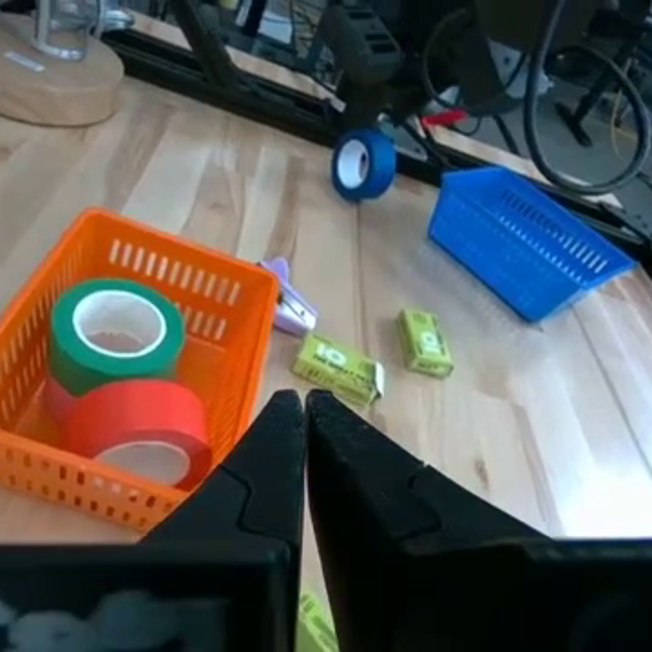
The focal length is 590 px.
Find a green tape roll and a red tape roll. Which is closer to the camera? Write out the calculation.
Green tape roll: at (115, 326), depth: about 27.9 cm
Red tape roll: at (136, 428), depth: about 22.1 cm
Depths: 22.1 < 27.9
Closer: red tape roll
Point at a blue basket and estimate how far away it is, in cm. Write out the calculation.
Pixel: (529, 250)
Opposite edges: (442, 182), (584, 294)
Size in the image = sqrt((584 - 442)^2 + (294 - 182)^2) = 181 px
True size: about 14.5 cm
Distance = focal length * true size / size in the image = 590 * 14.5 / 181 = 47.3 cm
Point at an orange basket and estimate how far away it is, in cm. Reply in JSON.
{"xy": [220, 288], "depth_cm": 33.1}
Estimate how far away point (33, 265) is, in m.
0.352
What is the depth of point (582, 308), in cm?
53.3
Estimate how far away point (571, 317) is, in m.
0.516
